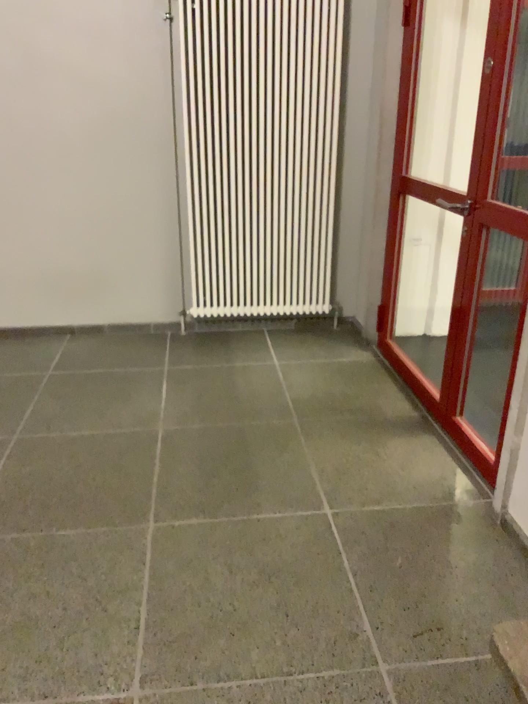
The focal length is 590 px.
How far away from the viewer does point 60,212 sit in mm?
3770

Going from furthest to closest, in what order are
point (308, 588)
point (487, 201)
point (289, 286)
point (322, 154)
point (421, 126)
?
point (289, 286) → point (322, 154) → point (421, 126) → point (487, 201) → point (308, 588)

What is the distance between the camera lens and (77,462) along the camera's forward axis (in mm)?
2582

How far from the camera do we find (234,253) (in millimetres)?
3893

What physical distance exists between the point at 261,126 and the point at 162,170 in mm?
690

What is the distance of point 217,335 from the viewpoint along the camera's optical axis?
4.00 meters

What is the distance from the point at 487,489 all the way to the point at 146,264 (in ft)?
8.48

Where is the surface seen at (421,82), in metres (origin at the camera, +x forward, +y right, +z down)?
(3.37, 0.90, -1.50)

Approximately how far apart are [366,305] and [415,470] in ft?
5.88

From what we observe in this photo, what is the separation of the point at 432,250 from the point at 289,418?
62.8 inches

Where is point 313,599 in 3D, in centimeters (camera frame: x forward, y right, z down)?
(187, 16, 81)

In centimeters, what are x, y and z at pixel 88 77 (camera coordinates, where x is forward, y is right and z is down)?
(350, -104, -159)

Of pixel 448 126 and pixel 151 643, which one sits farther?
pixel 448 126

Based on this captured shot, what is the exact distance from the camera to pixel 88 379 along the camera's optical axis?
11.1 feet

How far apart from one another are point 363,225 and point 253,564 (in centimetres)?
261

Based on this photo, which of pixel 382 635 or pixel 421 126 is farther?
pixel 421 126

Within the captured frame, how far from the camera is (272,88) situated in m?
3.53

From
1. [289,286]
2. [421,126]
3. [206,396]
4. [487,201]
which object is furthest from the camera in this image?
[289,286]

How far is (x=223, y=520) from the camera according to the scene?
7.32ft

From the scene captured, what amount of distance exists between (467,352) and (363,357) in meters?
1.03

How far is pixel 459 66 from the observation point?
3396 millimetres

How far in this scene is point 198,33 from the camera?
340 centimetres
